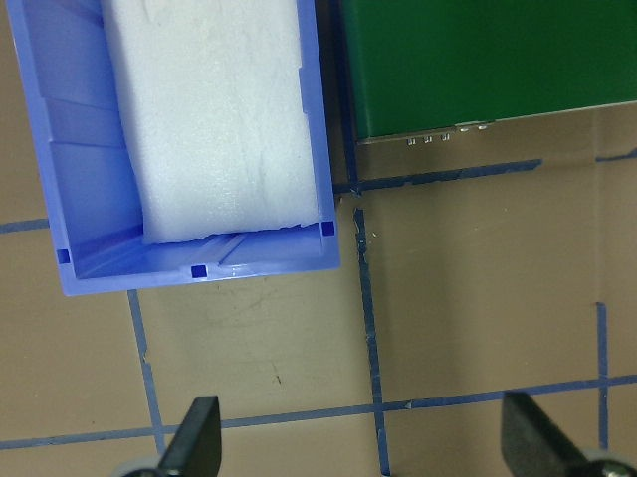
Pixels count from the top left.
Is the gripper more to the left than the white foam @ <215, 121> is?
no
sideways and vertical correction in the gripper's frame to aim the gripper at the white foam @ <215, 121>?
left: 105 mm; up: 132 mm
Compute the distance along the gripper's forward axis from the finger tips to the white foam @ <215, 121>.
about 253 mm
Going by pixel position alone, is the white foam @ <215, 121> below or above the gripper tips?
above
